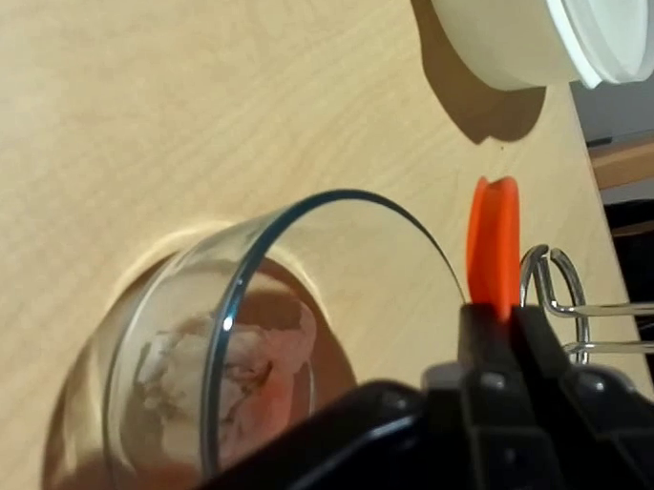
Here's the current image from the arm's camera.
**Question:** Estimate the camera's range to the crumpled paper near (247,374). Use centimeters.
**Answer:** Around 23.6 centimeters

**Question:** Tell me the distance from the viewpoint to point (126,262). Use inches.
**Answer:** Around 10.1 inches

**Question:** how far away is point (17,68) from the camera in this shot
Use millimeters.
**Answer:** Around 234 millimeters

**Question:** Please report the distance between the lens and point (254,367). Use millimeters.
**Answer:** Around 238 millimeters

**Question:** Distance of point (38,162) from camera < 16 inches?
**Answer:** Yes

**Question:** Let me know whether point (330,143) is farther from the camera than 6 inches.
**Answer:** Yes

